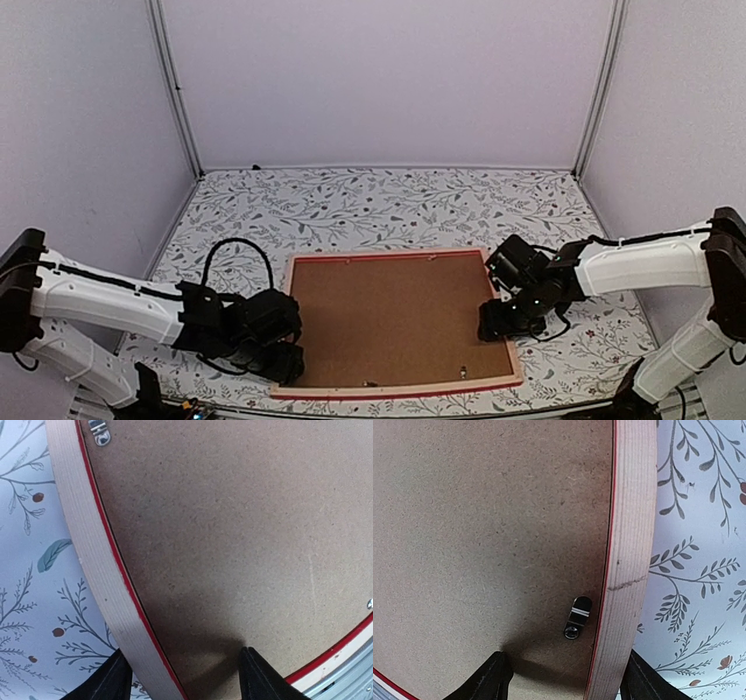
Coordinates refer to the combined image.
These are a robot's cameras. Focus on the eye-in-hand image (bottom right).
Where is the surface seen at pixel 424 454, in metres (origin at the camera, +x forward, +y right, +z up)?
(0.083, -0.077, 0.059)

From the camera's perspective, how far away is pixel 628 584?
6.9cm

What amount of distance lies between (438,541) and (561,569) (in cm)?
6.6

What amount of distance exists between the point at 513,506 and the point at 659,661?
112 millimetres

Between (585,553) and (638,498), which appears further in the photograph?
(585,553)

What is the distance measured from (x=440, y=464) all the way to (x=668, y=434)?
11.6 cm

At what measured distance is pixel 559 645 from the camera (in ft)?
0.306

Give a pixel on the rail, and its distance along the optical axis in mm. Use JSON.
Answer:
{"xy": [630, 536], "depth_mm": 66}

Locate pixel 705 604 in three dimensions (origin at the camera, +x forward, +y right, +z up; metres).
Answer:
(0.084, 0.077, -0.024)

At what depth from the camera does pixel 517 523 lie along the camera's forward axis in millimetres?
84

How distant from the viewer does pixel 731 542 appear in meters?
0.076

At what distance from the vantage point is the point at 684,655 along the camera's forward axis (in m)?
0.091

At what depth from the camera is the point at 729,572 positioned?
79 millimetres

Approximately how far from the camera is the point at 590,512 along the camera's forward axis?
8.0 cm

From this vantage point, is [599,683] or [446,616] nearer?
[599,683]

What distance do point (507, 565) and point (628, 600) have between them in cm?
5.4

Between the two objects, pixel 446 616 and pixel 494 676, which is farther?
pixel 446 616

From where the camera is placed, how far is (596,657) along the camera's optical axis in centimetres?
7.6
